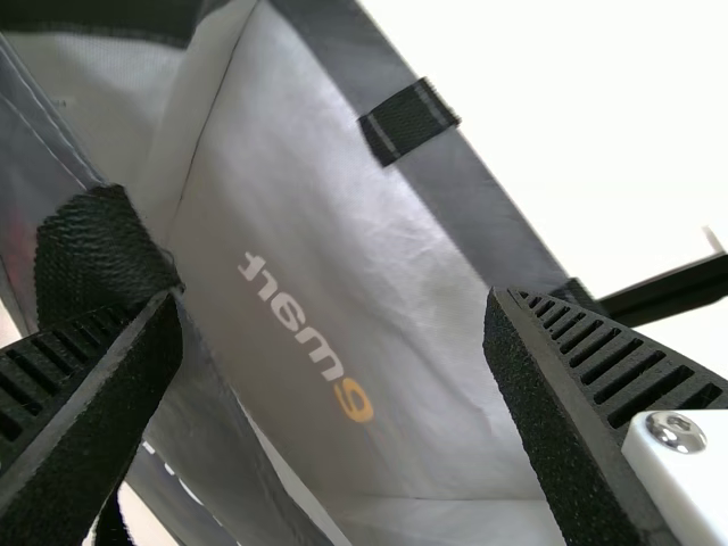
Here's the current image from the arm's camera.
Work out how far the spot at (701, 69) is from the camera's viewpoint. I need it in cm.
39.4

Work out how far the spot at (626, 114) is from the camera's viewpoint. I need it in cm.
44.8

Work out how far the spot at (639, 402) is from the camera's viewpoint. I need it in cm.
7.3

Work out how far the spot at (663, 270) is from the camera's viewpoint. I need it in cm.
45.2

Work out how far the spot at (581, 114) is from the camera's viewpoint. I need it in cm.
47.9

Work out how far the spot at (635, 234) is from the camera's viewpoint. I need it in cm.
46.6

